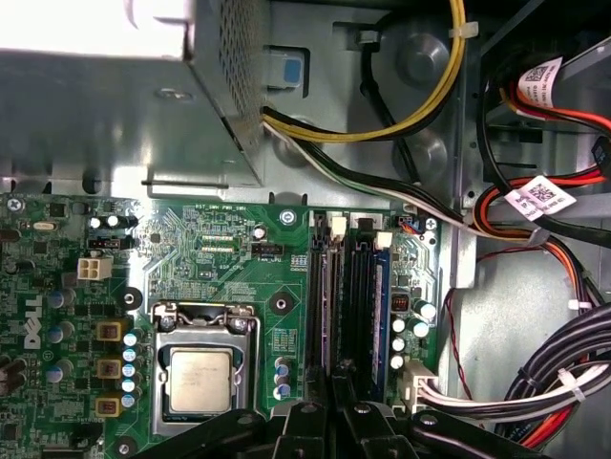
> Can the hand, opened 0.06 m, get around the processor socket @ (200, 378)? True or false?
True.
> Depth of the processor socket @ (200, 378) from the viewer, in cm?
The processor socket @ (200, 378) sits about 18.3 cm away.
